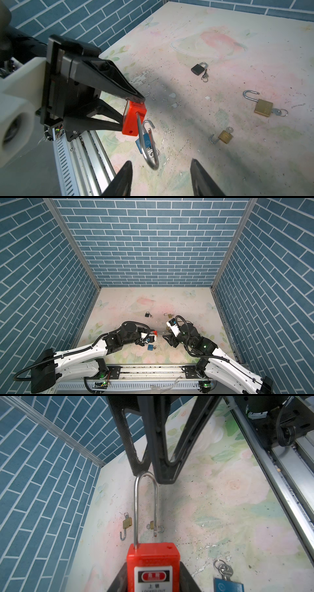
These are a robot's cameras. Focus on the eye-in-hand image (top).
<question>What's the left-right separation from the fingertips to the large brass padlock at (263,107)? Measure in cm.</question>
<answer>Right: 24.2 cm.</answer>
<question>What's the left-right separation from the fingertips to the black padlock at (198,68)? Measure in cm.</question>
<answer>Right: 12.9 cm.</answer>
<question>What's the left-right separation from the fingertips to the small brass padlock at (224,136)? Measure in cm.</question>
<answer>Right: 14.8 cm.</answer>
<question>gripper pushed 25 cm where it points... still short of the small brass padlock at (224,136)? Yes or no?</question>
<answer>No.</answer>
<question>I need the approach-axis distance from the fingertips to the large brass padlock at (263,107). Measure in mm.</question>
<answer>159 mm.</answer>
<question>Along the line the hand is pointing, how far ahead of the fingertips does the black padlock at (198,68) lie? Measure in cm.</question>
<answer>30.3 cm.</answer>
